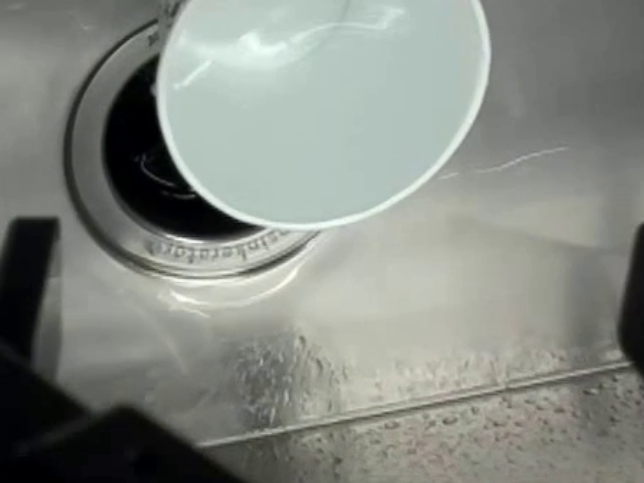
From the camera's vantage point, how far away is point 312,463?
467mm

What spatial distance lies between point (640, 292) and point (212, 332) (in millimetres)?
287

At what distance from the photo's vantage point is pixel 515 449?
489 mm

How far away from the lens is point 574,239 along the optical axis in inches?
18.22

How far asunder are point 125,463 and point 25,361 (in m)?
0.03

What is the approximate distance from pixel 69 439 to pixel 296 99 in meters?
0.20

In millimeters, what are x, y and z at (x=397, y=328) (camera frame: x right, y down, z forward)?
(30, 36, 463)

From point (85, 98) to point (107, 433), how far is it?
29.4cm

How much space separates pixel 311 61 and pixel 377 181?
0.04 m

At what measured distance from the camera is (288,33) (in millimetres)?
278

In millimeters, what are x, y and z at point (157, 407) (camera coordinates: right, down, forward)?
(-70, 70, 450)

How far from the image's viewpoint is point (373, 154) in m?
0.29

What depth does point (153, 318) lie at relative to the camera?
0.43 m

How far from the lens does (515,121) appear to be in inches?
16.82

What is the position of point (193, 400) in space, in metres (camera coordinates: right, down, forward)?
(-0.055, 0.067, 0.453)

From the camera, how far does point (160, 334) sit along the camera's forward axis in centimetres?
43.3

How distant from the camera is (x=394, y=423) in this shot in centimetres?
47.9

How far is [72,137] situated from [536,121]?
0.18 meters
